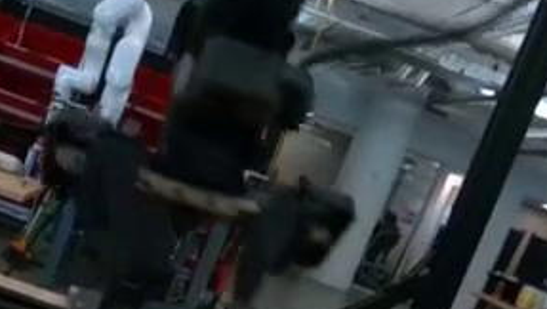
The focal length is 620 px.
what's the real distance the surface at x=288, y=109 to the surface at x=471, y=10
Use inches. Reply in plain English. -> The estimated distance from the surface at x=471, y=10 to the surface at x=288, y=109 is 164 inches.
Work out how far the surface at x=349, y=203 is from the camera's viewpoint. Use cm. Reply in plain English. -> The surface at x=349, y=203 appears at a camera distance of 38 centimetres.
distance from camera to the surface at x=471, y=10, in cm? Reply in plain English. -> The range from the camera to the surface at x=471, y=10 is 428 centimetres.
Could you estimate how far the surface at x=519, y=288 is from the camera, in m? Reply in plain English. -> Seen from the camera, the surface at x=519, y=288 lies at a depth of 4.72 metres.
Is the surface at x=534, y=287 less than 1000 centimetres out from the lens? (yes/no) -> Yes.
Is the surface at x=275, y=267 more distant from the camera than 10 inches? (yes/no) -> Yes.
